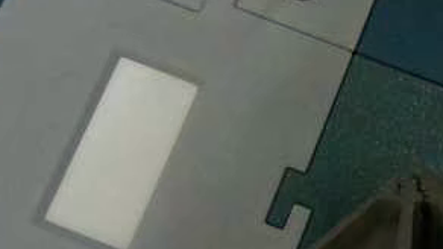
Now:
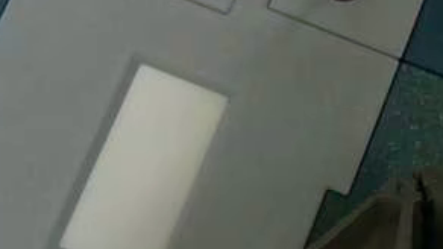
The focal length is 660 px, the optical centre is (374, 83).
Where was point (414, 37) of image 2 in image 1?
[366, 32]
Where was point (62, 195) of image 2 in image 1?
[48, 173]
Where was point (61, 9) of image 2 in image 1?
[50, 9]
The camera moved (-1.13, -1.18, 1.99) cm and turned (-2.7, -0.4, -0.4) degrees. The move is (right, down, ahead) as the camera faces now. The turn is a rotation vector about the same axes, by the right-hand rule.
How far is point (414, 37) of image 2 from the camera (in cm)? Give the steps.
In image 1: (366, 32)
Lens distortion: small
With the camera's turn undone = (366, 32) rotated by (2.7, 0.4, 0.4) degrees = (371, 1)
Disparity in x = 371 - 414 = -43 px
Pixels from centre = 371 - 374 = -3 px
Depth = (focal length * move right - pixels from centre * move ahead) / disparity = (660 * (-1.13) - (-3) * 1.99) / (-43) = (-745.8 - (-5.97)) / (-43) = -739.83 / (-43) = 17.2 cm
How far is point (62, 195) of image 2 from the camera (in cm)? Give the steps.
In image 1: (48, 173)
Lens distortion: small
With the camera's turn undone = (48, 173) rotated by (2.7, 0.4, 0.4) degrees = (55, 139)
Disparity in y = 139 - 195 = -56 px
Pixels from centre = 139 - 83 = 56 px
Depth = (focal length * move down - pixels from centre * move ahead) / disparity = (660 * (-1.18) - 56 * 1.99) / (-56) = (-778.8 - 111.44) / (-56) = -890.24 / (-56) = 15.9 cm
